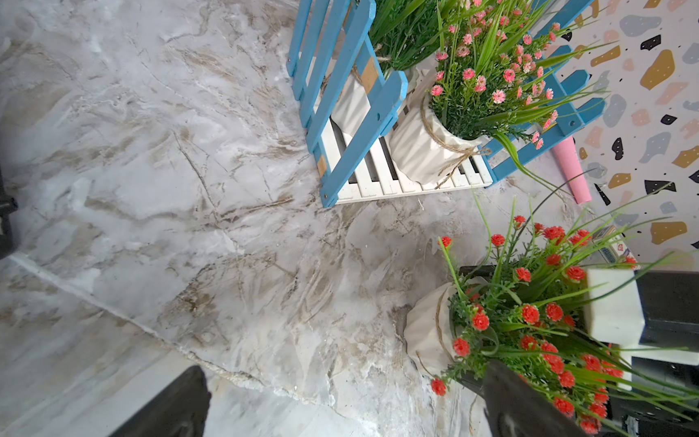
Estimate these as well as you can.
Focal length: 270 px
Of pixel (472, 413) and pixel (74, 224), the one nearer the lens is pixel (74, 224).
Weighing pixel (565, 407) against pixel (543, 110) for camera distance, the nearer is pixel (565, 407).
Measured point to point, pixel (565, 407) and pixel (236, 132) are 0.36 metres apart.
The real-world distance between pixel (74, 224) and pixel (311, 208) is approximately 0.20 metres.
